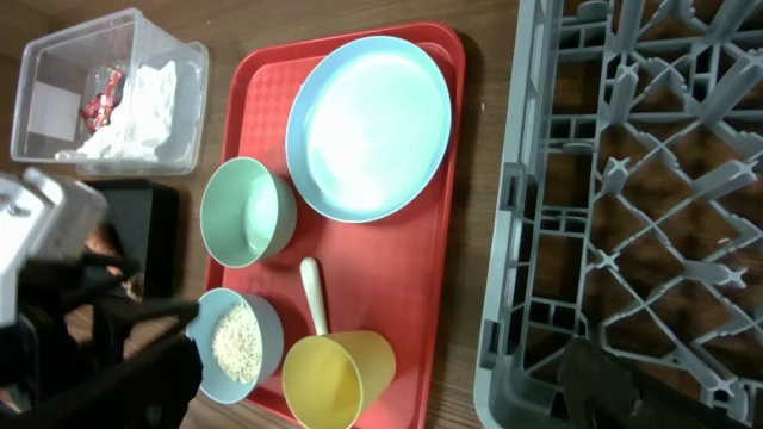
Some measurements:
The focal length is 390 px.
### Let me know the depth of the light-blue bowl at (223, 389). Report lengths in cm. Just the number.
42.6

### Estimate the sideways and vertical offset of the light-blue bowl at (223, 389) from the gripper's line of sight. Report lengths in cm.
17.2 to the left and 28.3 down

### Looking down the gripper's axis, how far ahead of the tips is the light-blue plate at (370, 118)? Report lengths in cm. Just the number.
32.4

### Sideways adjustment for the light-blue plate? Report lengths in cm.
1.0 to the left

